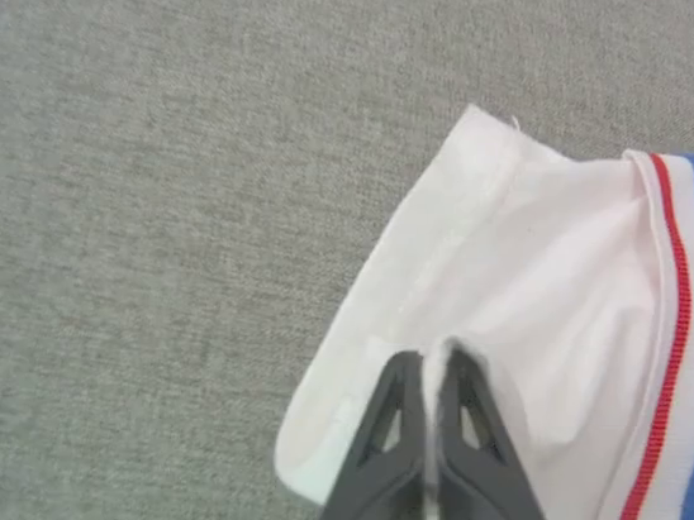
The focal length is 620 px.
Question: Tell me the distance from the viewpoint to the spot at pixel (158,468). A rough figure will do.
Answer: 12 centimetres

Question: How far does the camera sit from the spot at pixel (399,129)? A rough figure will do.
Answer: 16 centimetres

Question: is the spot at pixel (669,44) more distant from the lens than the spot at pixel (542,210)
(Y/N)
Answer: Y

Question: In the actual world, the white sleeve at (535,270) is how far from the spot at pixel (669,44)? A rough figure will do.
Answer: 11 centimetres

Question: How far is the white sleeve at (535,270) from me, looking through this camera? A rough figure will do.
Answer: 14 centimetres

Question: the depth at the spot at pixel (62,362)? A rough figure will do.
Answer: 13 centimetres

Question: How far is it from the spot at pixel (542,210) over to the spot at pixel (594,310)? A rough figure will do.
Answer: 3 centimetres

